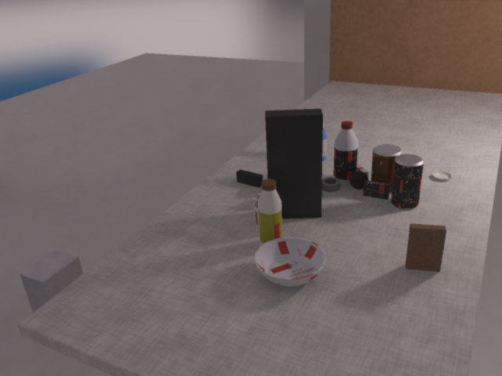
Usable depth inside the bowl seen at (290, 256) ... 3.4cm
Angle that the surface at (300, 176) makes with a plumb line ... 0 degrees
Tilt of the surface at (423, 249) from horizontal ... 90 degrees
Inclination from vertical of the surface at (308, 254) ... 39 degrees
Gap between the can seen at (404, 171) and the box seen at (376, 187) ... 0.9cm
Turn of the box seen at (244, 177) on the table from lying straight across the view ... 34 degrees
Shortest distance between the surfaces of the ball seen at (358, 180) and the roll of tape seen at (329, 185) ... 2.4cm
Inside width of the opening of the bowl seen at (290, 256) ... 13.5cm
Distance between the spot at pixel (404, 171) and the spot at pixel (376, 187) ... 10.7cm
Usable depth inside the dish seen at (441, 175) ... 0.7cm
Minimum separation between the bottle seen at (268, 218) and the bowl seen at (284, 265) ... 1.6cm
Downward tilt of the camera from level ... 27 degrees
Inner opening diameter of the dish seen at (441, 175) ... 4.6cm
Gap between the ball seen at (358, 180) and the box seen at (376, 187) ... 0.8cm
